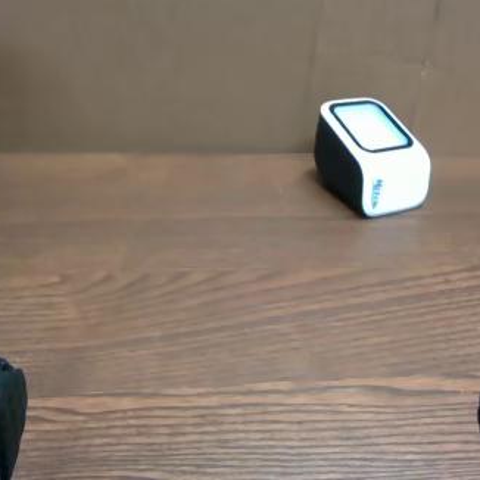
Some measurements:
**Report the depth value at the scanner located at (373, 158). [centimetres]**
47.8 cm

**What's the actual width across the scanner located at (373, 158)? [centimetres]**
12.3 cm

